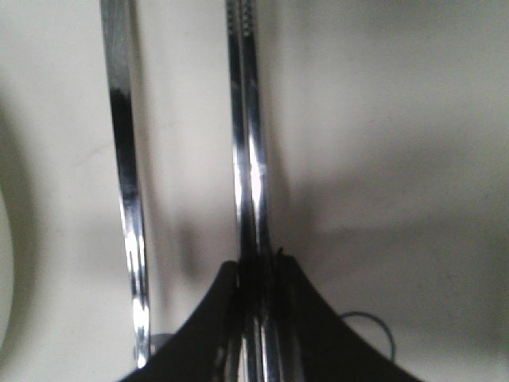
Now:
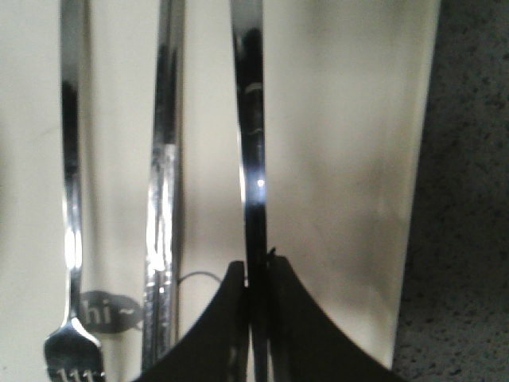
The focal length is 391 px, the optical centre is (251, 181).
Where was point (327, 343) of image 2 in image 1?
on the gripper
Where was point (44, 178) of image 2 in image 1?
[98, 208]
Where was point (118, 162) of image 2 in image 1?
[184, 182]
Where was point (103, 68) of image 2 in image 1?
[159, 72]
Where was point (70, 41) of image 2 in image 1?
[117, 44]
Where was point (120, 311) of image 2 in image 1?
hidden
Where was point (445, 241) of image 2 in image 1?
out of view
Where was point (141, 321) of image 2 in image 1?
hidden
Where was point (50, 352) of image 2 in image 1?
out of view
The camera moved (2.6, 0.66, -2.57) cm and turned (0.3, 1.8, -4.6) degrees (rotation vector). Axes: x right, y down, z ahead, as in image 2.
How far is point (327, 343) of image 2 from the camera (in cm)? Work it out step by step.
Same point in image 1: it moves with the camera, so can't triangulate
Depth by eye ≈ 7.2 cm
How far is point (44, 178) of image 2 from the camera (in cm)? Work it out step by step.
Same point in image 1: (98, 208)
Lens distortion: small
Corrected for the turn = (98, 208) rotated by (-0.3, -1.8, 4.6) degrees = (82, 197)
Disparity in x = 82 − 44 = 38 px
Pixels from centre = 82 − 251 = -169 px
Depth = (focal length × move right − pixels from centre × move ahead) ÷ disparity = (391 × 2.6 − (-169) × (-2.57)) ÷ 38 = (1016.6 − 434.33) ÷ 38 = 582.27 ÷ 38 = 15.3 cm
